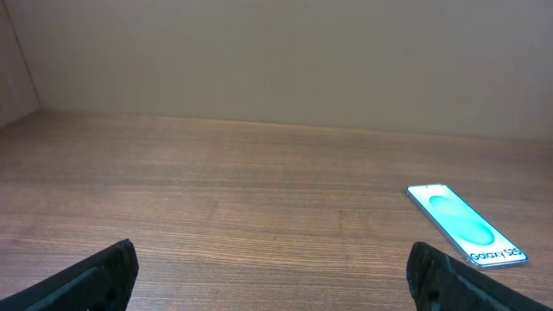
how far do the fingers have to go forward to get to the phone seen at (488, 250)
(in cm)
16.9 centimetres ahead.
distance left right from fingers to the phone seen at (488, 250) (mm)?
Looks like 245 millimetres to the right.
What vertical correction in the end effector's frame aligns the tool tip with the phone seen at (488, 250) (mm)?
You'd move 167 millimetres down.
